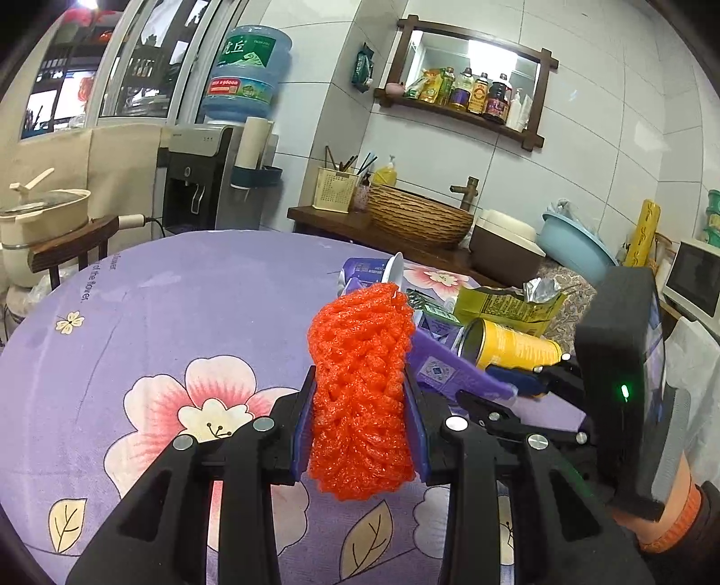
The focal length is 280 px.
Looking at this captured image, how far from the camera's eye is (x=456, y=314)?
0.976 feet

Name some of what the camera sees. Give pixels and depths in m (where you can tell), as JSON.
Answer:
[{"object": "purple flowered tablecloth", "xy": [180, 315], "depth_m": 0.240}, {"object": "water dispenser", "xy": [198, 189]}, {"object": "blue basin", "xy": [576, 243], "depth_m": 0.654}, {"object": "orange foam net", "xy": [360, 360]}, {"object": "wicker basket", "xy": [419, 216], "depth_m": 0.777}]

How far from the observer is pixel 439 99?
2.901 ft

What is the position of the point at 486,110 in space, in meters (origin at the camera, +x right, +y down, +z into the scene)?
(0.498, -0.762, 0.819)

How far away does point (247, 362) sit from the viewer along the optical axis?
0.221 m

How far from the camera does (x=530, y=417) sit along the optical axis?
0.240 meters

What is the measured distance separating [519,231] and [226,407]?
0.754 metres

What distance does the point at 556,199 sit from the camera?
91.5 centimetres

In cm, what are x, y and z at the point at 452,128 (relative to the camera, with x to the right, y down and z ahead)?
(39.7, -75.8, 98.3)

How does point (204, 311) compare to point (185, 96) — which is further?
point (185, 96)

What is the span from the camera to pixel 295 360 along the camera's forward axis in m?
0.242

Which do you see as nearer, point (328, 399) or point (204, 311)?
point (328, 399)

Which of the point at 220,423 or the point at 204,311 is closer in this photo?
the point at 220,423

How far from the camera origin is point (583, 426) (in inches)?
4.11

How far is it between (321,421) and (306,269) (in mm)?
333

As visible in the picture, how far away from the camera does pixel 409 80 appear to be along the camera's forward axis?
0.951 m

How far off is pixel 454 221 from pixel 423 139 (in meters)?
0.540

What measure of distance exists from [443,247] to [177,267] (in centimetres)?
76.1
